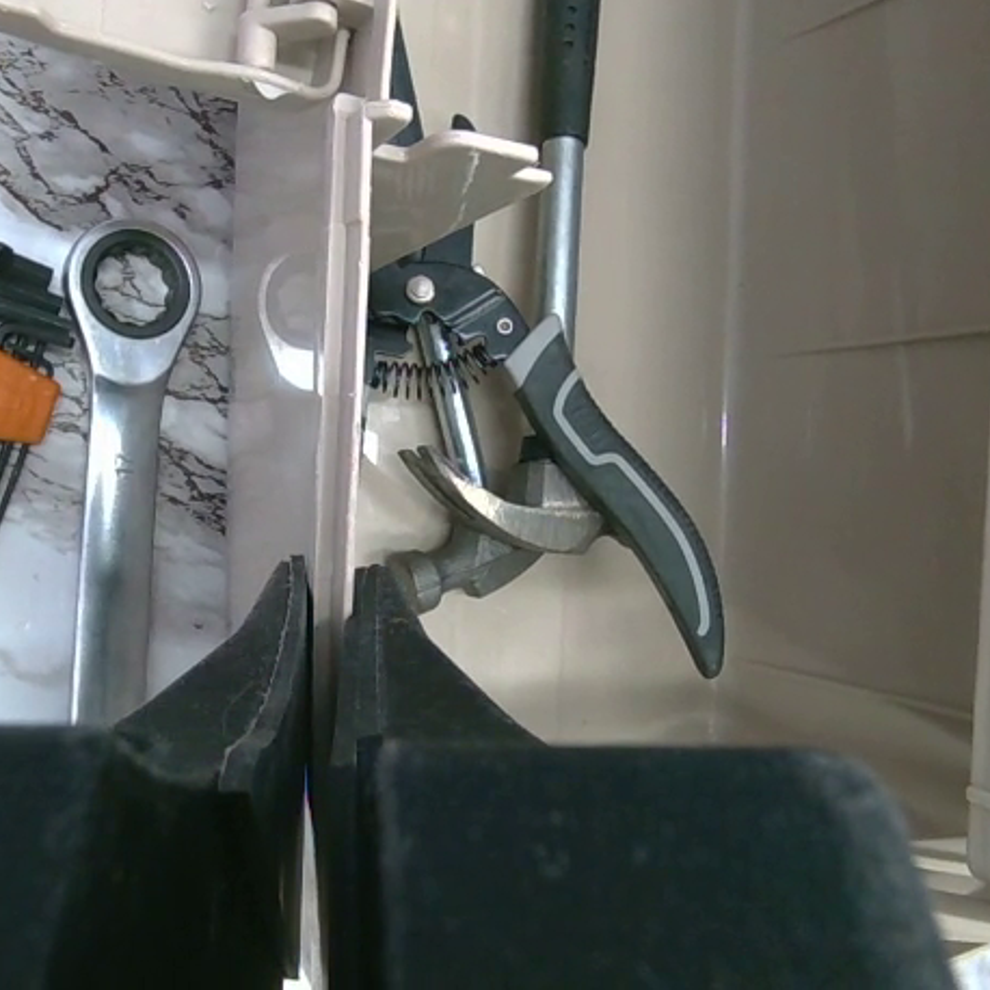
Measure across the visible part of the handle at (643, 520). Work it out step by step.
Real size ~ 9.4 cm
Endpoints: (524, 341), (723, 640)
Size in pixels = sqrt((723 - 524)**2 + (640 - 341)**2) = 359 px
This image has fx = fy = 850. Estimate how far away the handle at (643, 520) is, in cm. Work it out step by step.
Depth = focal length * real size / size in pixels = 850 * 9.4 / 359 = 22.3 cm
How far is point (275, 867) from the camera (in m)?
0.070
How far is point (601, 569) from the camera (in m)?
0.274
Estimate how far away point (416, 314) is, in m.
0.218
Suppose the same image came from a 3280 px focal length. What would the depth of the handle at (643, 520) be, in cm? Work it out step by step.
Depth = focal length * real size / size in pixels = 3280 * 9.4 / 359 = 85.9 cm
